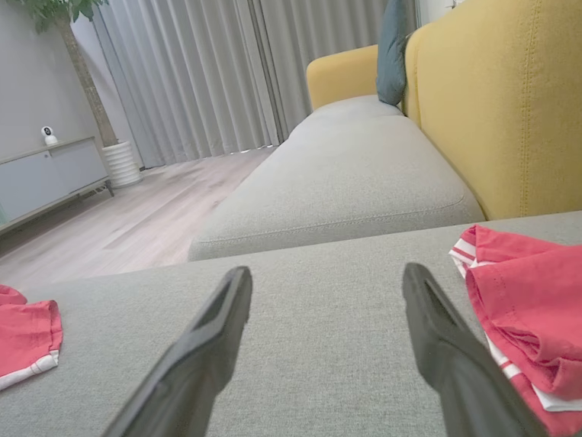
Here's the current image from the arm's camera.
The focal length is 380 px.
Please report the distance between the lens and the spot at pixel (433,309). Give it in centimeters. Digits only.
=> 9
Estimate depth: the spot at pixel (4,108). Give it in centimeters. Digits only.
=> 282
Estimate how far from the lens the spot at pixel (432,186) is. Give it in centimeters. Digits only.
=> 67
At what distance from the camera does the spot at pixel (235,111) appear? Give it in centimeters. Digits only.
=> 392
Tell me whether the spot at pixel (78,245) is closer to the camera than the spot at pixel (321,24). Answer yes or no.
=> yes
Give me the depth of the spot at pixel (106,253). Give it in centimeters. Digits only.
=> 188
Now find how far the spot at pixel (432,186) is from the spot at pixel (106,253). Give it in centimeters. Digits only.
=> 169
